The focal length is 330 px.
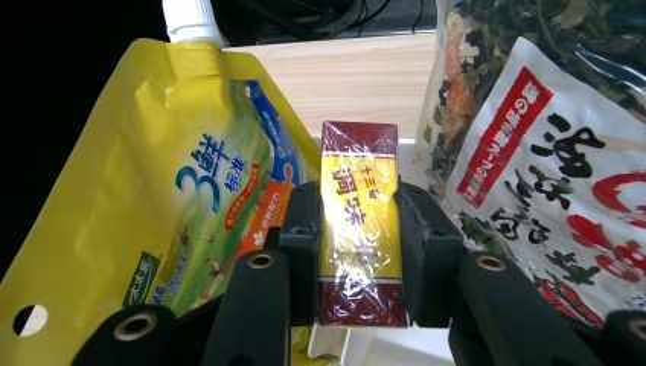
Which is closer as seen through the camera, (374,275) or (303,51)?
(374,275)

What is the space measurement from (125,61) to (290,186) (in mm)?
94

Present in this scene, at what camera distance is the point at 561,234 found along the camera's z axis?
0.116m

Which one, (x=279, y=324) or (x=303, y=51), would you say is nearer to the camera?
(x=279, y=324)

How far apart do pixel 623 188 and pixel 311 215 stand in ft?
0.268

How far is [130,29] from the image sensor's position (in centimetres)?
105.1

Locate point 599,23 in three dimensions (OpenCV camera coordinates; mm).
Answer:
(63, -36, 75)

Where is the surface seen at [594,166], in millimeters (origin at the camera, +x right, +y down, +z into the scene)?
(74, -4, 89)

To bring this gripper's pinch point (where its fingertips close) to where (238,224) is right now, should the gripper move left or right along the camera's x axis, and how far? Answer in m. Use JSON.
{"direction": "left", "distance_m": 0.047}

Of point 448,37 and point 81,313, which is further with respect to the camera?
point 448,37

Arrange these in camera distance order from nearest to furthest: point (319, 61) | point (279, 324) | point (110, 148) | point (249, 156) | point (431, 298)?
point (279, 324), point (431, 298), point (110, 148), point (249, 156), point (319, 61)

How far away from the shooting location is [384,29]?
1.277 m

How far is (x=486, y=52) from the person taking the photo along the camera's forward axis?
0.345 ft

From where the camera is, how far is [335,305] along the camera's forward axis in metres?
0.087

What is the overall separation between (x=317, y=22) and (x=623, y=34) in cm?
146.2

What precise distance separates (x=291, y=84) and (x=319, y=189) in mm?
298

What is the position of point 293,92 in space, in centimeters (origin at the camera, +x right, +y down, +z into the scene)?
(-3.3, -10.1, 37.1)

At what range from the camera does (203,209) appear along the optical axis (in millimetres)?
131

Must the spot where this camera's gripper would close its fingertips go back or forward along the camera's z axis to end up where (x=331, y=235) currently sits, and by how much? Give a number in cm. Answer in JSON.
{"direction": "back", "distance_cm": 1.9}

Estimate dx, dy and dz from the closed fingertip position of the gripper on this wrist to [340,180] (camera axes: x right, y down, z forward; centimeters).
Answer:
(-0.3, -0.7, -1.0)

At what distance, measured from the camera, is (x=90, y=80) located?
3.033 feet

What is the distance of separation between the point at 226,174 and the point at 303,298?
7.8 centimetres

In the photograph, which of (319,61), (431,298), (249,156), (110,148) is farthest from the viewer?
(319,61)

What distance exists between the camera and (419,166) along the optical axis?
18.1 centimetres

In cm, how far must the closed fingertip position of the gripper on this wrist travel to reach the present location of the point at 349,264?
2.7

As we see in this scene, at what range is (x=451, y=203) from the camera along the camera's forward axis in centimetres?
17.2

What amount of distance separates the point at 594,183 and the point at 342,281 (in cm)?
7.6
